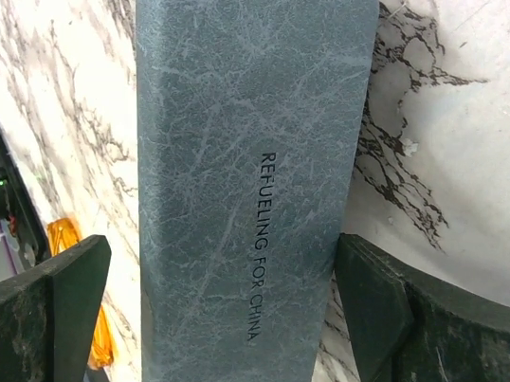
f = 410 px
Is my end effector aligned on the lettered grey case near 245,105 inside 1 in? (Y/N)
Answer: N.
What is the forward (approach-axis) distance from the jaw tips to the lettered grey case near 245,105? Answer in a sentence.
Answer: In the gripper's forward direction, the gap from the tips to the lettered grey case near 245,105 measures 0.2 in.
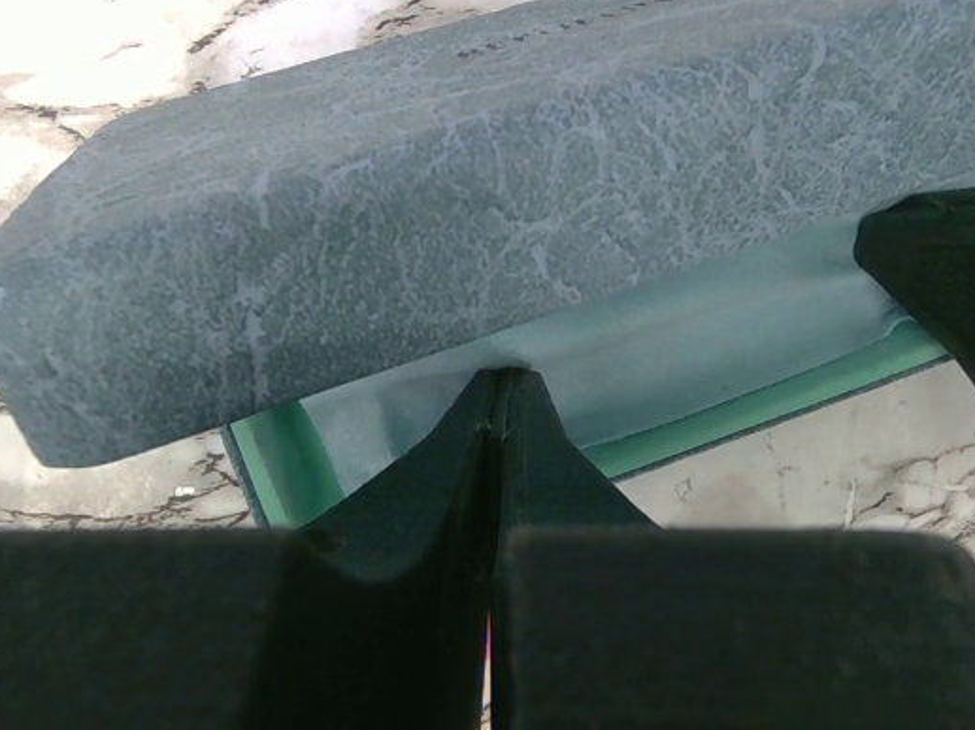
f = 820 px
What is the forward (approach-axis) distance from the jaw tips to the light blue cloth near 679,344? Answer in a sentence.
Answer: In the gripper's forward direction, the gap from the tips to the light blue cloth near 679,344 measures 0.5 in.
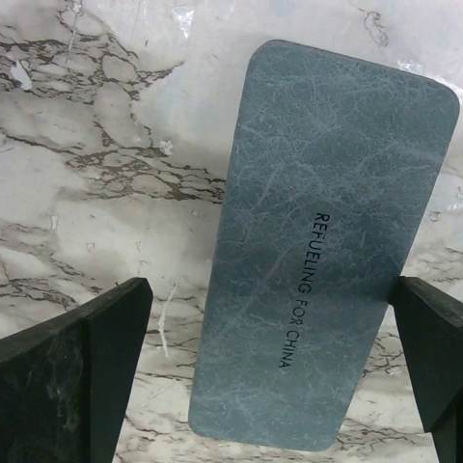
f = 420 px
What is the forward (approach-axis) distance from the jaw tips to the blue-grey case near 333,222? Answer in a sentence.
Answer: In the gripper's forward direction, the gap from the tips to the blue-grey case near 333,222 measures 0.4 in.
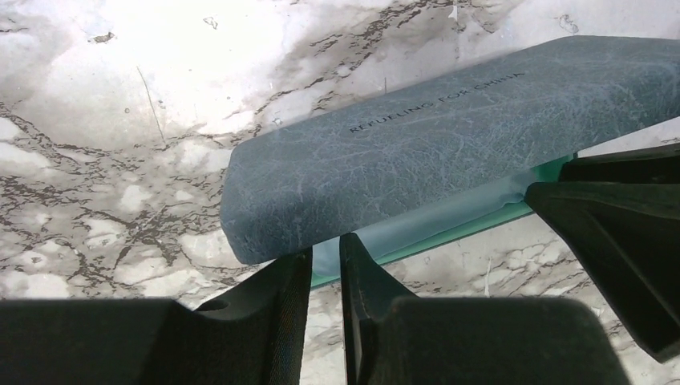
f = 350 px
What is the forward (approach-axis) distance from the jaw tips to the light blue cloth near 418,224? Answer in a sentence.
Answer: In the gripper's forward direction, the gap from the tips to the light blue cloth near 418,224 measures 1.1 in.
